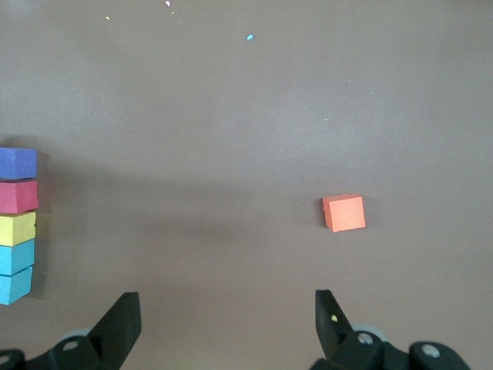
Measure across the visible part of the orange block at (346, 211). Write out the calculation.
Real size ~ 7.1 cm
Endpoints: (325, 215), (363, 209)
Size in pixels = sqrt((363 - 325)**2 + (215 - 209)**2) = 38 px
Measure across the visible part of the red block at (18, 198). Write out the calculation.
Real size ~ 6.3 cm
Endpoints: (18, 181), (19, 212)
Size in pixels = sqrt((19 - 18)**2 + (212 - 181)**2) = 31 px
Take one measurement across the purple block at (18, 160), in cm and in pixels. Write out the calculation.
Real size ~ 6.1 cm
Endpoints: (18, 148), (18, 179)
Size in pixels = 179 - 148 = 31 px
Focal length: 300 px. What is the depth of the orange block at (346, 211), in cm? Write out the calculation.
Depth = focal length * real size / size in pixels = 300 * 7.1 / 38 = 56.1 cm
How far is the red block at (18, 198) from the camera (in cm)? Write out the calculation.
Depth = focal length * real size / size in pixels = 300 * 6.3 / 31 = 61.0 cm
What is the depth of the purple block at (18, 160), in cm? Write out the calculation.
Depth = focal length * real size / size in pixels = 300 * 6.1 / 31 = 59.0 cm
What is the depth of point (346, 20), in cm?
57.2
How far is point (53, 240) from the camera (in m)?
0.652
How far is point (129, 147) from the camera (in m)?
0.621
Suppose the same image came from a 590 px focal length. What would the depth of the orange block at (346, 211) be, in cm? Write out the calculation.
Depth = focal length * real size / size in pixels = 590 * 7.1 / 38 = 110.2 cm
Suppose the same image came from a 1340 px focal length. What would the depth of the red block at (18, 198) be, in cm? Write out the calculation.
Depth = focal length * real size / size in pixels = 1340 * 6.3 / 31 = 272.3 cm
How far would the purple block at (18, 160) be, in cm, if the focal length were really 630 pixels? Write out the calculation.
Depth = focal length * real size / size in pixels = 630 * 6.1 / 31 = 124.0 cm
